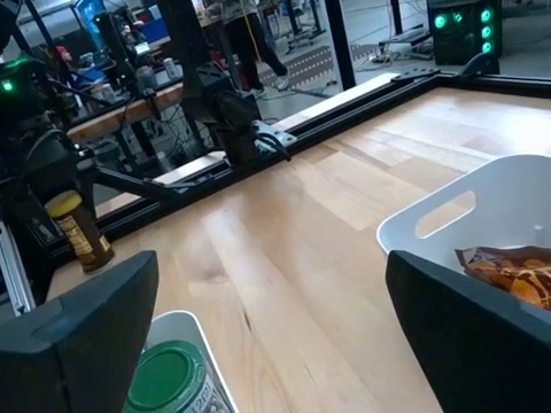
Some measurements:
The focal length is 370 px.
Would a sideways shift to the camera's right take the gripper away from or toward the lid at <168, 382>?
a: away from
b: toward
a

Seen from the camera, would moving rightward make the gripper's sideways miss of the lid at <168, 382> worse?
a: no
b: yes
b

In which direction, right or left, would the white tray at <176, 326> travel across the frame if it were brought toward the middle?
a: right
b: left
a

